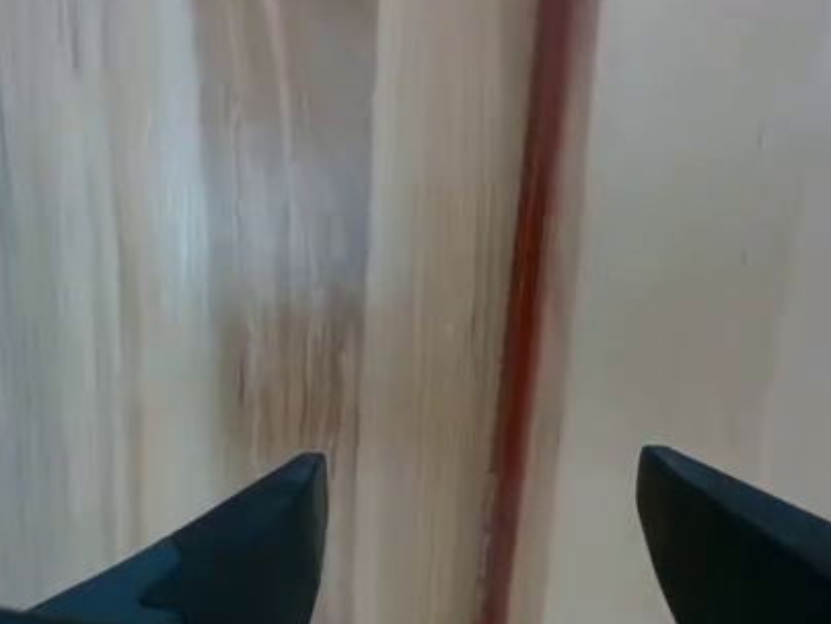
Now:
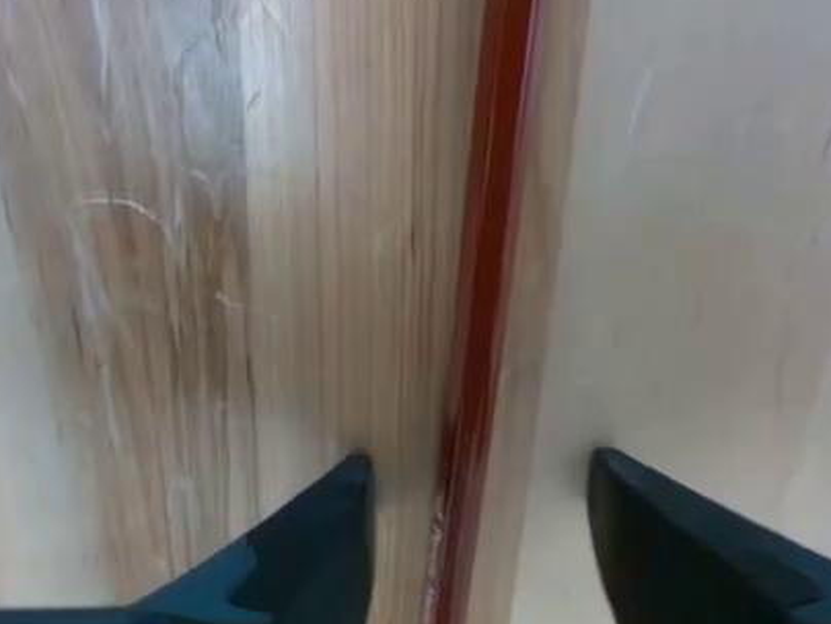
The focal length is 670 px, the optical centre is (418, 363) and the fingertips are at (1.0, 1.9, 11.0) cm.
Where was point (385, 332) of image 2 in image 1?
[451, 388]
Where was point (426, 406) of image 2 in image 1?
[481, 444]
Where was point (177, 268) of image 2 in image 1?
[315, 341]
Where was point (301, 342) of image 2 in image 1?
[393, 393]
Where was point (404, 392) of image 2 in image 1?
[462, 432]
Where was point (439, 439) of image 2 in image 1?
[488, 467]
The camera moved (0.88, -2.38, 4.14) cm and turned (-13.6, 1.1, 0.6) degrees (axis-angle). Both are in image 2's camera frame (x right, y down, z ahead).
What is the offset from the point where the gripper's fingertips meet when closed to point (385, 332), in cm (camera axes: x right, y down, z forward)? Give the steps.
Match in image 1: (451, 388)
Lens distortion: small
Corrected for the turn = (451, 388) rotated by (13.6, -1.1, -0.6) degrees = (438, 227)
Shift in y = 227 - 332 = -105 px
Pixels from centre = 227 - 363 = -136 px
Depth = (focal length * move down - pixels from centre * move ahead) / shift = (670 * (-2.38) - (-136) * 4.14) / (-105) = (-1594.6 - (-563.04)) / (-105) = -1031.56 / (-105) = 9.8 cm
Right of the camera = (x - centre x) * depth / focal length = (385 - 418) * 9.8 / 670 = -0.5 cm
Down from the camera = (y - centre y) * depth / focal length = (332 - 363) * 9.8 / 670 = -0.5 cm
Offset = (right, down, depth) - fingertips = (-0.5, -0.5, 9.8) - (1.0, 1.9, 11.0) = (-1.5, -2.4, -1.2) cm
Would the fingertips close on that exact spot? no
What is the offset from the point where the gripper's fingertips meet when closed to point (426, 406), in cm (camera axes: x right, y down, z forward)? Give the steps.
Match in image 1: (481, 444)
Lens distortion: small
Corrected for the turn = (481, 444) rotated by (13.6, -1.1, -0.6) degrees = (468, 284)
Shift in y = 284 - 406 = -122 px
Pixels from centre = 284 - 363 = -79 px
Depth = (focal length * move down - pixels from centre * move ahead) / shift = (670 * (-2.38) - (-79) * 4.14) / (-122) = (-1594.6 - (-327.06)) / (-122) = -1267.54 / (-122) = 10.4 cm
Right of the camera = (x - centre x) * depth / focal length = (426 - 418) * 10.4 / 670 = 0.1 cm
Down from the camera = (y - centre y) * depth / focal length = (406 - 363) * 10.4 / 670 = 0.7 cm
Offset = (right, down, depth) - fingertips = (0.1, 0.7, 10.4) - (1.0, 1.9, 11.0) = (-0.9, -1.2, -0.6) cm
Would the fingertips close on that exact spot? maybe
